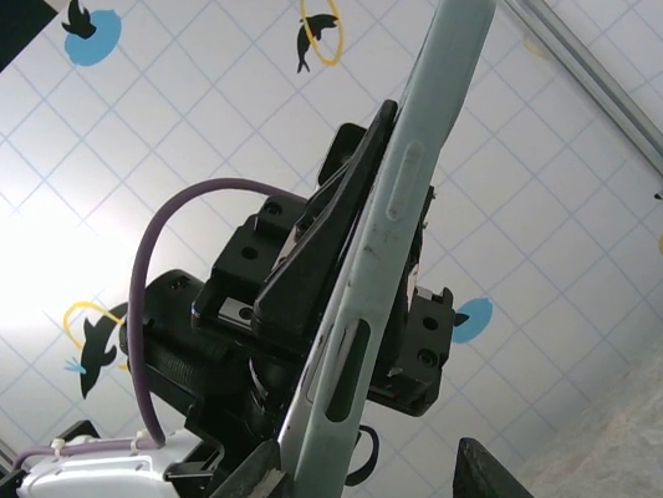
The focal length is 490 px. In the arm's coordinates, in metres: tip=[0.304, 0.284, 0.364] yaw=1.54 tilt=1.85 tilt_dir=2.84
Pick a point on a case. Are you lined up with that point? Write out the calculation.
Case: at (386, 255)
Spot straight below the gripper: below the picture
Offset right in the picture: about 0.031 m
Offset up in the picture: about 0.009 m
Picture right, in the arm's axes = (cos(yaw), sin(yaw)) = (cos(1.54), sin(1.54)) = (0.031, 1.000)
Picture up, in the arm's axes = (-sin(yaw), cos(yaw)) = (-1.000, 0.031)
Move = offset right * picture right + offset up * picture up = 0.031 * (0.031, 1.000) + 0.009 * (-1.000, 0.031) = (-0.008, 0.031) m
New position = tip + move = (0.304, 0.284) + (-0.008, 0.031) = (0.296, 0.315) m
Distance to move = sqrt((-0.008)^2 + 0.031^2) = 0.032 m
Lined up (within 0.02 m)? 0.032 >= 0.02, so no
